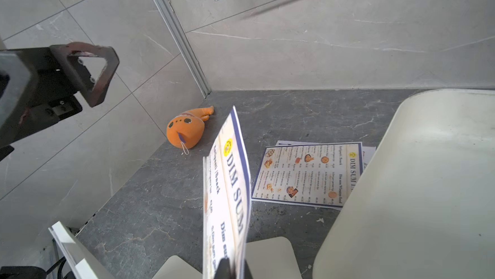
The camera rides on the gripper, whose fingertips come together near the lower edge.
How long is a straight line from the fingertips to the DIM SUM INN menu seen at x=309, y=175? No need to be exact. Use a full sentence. The straight-line distance between the gripper tips and the DIM SUM INN menu seen at x=309, y=175 is 32 cm.
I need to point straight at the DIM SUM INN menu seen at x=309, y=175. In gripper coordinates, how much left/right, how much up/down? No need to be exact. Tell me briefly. Shift 15 cm right and 11 cm down.
